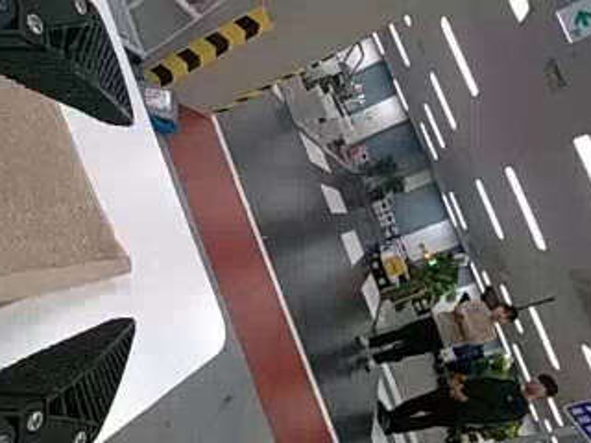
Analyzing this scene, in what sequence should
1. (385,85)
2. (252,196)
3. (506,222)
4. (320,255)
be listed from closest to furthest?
(252,196), (320,255), (506,222), (385,85)

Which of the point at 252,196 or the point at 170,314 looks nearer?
the point at 170,314

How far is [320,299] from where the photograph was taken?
13.428 feet

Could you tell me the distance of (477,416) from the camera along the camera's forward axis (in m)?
4.012

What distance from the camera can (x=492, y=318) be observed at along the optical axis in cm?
452.3

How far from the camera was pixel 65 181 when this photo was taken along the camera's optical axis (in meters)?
0.333

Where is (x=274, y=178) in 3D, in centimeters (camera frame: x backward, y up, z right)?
(-425.5, 46.0, -22.9)

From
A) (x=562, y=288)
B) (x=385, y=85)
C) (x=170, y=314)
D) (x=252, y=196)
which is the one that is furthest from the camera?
(x=385, y=85)

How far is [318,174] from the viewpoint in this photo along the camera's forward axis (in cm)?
706.6

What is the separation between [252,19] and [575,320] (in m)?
6.003

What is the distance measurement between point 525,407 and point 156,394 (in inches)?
182.18

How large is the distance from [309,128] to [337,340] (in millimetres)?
4533

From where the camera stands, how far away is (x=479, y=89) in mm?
5694

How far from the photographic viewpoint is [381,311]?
24.574 ft

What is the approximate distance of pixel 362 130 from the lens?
12.195 metres

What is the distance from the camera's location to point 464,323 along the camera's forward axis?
4.487 metres

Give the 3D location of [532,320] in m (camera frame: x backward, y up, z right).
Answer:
(-8.068, -1.986, 4.760)

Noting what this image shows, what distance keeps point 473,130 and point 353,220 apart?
3.292 m

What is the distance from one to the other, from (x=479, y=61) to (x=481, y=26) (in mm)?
617

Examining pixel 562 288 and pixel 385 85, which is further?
pixel 385 85

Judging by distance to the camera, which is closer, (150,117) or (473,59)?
(150,117)

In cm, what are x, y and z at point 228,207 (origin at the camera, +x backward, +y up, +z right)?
(-280.7, 9.7, -47.4)

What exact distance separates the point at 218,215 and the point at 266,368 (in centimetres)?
100.4
